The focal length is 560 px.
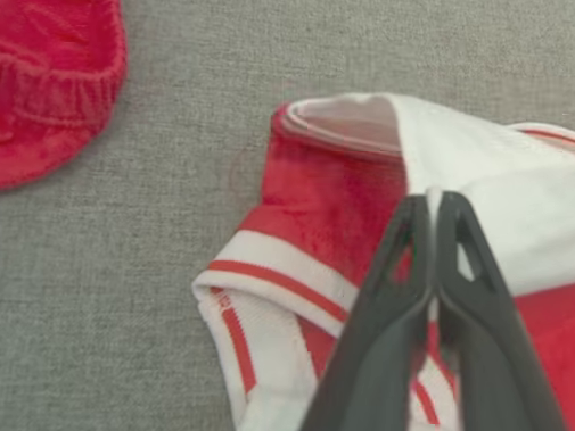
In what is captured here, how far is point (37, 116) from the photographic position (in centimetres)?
16.8

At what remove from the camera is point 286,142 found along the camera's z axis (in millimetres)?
184

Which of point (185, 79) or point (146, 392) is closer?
point (146, 392)

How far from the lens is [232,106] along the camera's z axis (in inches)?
7.69

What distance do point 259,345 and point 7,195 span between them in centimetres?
8.4

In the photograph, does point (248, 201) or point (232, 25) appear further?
point (232, 25)

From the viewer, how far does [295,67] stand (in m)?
0.204

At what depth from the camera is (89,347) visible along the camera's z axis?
166mm

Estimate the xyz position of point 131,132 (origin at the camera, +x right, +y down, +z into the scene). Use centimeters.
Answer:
(-4.8, -2.7, 18.9)

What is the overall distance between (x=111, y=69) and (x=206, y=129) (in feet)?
0.116

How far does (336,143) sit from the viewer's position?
17.5 centimetres

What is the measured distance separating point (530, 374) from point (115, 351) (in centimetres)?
12.7

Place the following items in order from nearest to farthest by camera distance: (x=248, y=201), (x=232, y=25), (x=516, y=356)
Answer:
(x=516, y=356), (x=248, y=201), (x=232, y=25)

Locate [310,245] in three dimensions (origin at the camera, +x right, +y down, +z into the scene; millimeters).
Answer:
(7, 9, 169)

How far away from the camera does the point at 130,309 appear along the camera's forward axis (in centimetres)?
17.0

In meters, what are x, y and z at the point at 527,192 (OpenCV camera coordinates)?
(0.060, -0.006, 0.132)

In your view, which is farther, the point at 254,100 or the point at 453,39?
the point at 453,39

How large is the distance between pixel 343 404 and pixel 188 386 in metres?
0.107

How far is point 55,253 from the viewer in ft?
0.570

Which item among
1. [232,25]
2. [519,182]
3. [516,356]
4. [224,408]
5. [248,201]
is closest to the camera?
[516,356]

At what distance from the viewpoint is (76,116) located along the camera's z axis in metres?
0.169

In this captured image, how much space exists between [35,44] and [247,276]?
9.7 cm

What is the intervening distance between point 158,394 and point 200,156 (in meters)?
0.072
